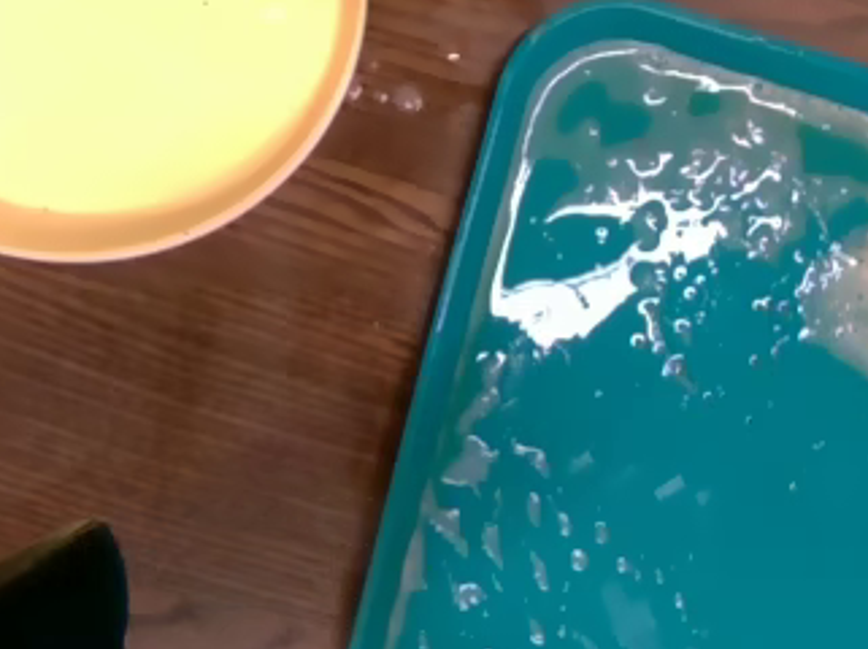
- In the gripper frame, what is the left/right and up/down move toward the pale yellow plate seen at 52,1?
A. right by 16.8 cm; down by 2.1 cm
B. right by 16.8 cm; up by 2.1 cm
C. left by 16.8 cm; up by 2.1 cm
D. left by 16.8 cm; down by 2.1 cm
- C
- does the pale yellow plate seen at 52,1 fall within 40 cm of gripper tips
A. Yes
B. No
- A
